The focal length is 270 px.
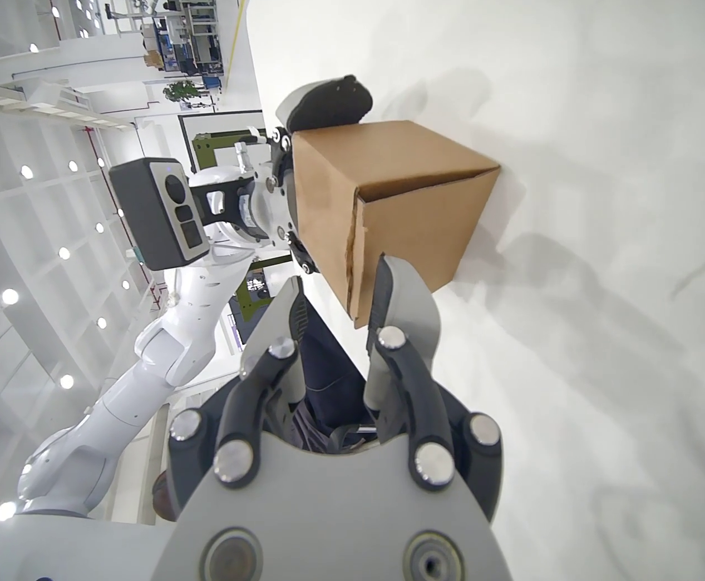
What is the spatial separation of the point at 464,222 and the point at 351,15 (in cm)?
19.2

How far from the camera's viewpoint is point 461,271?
17.4 centimetres

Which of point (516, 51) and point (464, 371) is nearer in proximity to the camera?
point (516, 51)

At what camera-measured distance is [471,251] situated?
0.160 meters

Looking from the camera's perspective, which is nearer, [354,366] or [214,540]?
[214,540]

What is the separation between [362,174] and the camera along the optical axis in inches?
4.23

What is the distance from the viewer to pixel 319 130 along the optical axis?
14.5 cm

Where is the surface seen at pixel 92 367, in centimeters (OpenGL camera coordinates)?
(-471.7, -140.5, -436.2)

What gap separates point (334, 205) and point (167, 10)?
614.8 centimetres

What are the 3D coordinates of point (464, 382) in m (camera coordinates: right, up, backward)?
(0.085, -0.071, -0.207)

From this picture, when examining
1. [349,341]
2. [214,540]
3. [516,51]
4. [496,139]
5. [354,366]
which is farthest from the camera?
[354,366]

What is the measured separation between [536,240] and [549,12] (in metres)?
0.090

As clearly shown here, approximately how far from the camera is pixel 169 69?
422.9 centimetres

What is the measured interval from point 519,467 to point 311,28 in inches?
16.70

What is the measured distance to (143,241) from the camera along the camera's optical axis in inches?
5.90

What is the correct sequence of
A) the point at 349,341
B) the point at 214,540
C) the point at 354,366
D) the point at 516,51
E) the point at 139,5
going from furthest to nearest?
1. the point at 139,5
2. the point at 354,366
3. the point at 349,341
4. the point at 516,51
5. the point at 214,540

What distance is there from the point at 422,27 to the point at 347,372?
2.401ft

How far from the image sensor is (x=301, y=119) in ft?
0.466

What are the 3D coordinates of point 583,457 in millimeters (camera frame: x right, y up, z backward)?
(119, -86, -131)

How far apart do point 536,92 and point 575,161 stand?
1.31 inches

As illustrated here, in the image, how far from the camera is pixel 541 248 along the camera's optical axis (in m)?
0.121

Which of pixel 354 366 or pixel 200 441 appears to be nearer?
pixel 200 441

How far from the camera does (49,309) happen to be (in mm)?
3779
